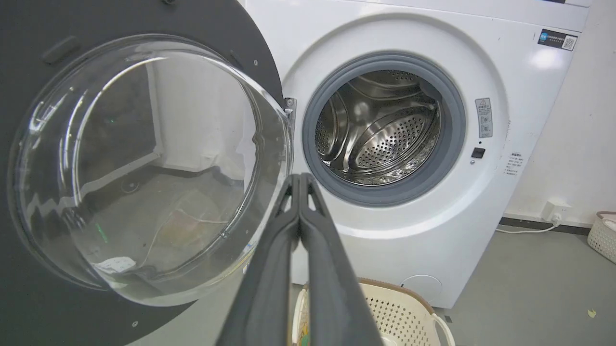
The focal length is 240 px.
depth reading for pixel x=200, y=211: 304 mm
distance from pixel x=200, y=211 to pixel x=435, y=321: 520 mm
camera-to-pixel x=188, y=88 distance: 247 mm
nearer item, pixel x=354, y=45 vs pixel x=151, y=255: pixel x=151, y=255
farther object (pixel x=435, y=321 | pixel x=364, y=262): pixel x=364, y=262
estimated depth of pixel x=556, y=280: 812 mm
